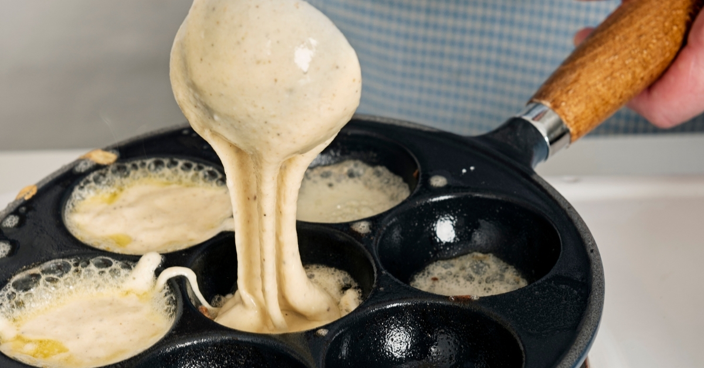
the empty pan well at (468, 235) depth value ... 298 mm.
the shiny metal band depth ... 297 mm.
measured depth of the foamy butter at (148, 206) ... 296 mm.
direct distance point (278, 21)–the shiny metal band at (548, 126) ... 107 mm.
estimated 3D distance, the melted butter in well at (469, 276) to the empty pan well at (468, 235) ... 14 mm.
